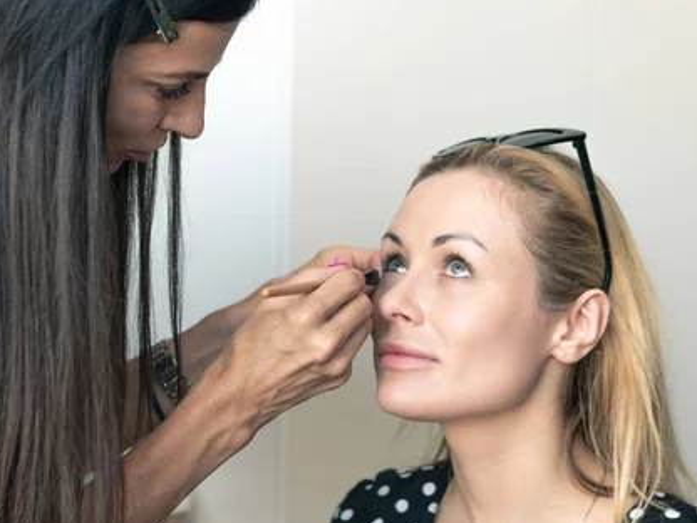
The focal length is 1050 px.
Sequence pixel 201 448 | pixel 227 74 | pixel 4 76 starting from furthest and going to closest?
pixel 227 74 > pixel 201 448 > pixel 4 76

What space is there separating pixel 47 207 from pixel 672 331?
1345mm

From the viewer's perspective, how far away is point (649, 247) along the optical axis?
1.87 m

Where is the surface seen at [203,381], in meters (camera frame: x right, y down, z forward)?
(-0.15, 0.13, 1.12)

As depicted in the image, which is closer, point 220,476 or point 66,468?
point 66,468

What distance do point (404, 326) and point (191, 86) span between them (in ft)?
1.21

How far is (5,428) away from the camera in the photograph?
887mm

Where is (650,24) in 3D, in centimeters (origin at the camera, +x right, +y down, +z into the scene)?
(52, -41, 182)

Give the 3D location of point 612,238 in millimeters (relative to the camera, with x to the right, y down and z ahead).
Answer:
(315, -27, 1263)

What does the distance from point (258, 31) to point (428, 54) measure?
27cm

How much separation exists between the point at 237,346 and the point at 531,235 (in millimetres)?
355

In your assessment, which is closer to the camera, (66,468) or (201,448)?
(66,468)

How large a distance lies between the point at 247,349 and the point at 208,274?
1.74ft

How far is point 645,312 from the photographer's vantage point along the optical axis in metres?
1.27

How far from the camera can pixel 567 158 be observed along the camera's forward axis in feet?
4.20

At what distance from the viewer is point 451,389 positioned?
116cm

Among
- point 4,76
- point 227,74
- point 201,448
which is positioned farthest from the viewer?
point 227,74

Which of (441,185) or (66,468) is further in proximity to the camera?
(441,185)

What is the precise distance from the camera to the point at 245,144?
5.24 ft

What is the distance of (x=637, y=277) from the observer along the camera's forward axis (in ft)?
4.17

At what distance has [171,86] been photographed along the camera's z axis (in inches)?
38.3

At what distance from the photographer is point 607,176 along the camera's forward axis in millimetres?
1816

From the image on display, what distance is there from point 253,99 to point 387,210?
0.88 feet
